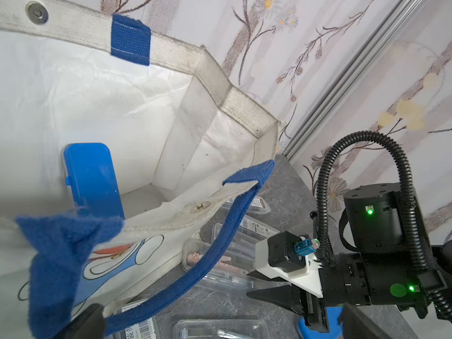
**left or right to line up w/ the blue case seen at (91, 178)?**
Left.

**If we only count the gripper's forward direction, how far is the blue case seen at (91, 178) from the fingertips?**
177 millimeters.

